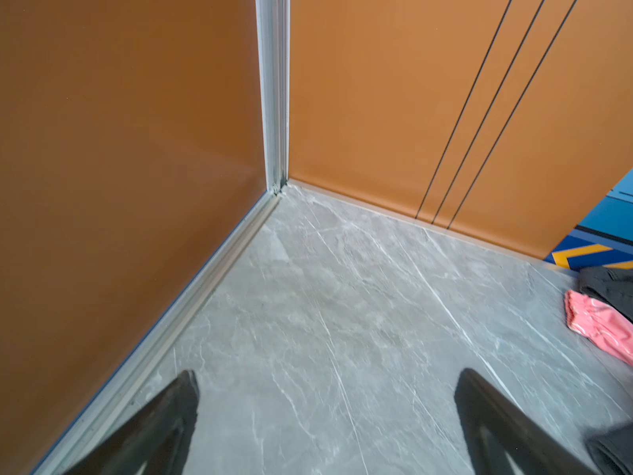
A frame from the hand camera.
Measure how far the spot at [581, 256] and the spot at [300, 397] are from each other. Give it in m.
0.604
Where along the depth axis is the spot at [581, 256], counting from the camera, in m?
0.511
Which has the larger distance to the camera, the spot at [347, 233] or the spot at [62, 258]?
spot at [347, 233]
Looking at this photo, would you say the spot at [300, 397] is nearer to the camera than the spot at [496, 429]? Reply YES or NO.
NO
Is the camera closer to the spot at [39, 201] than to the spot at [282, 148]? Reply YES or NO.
YES
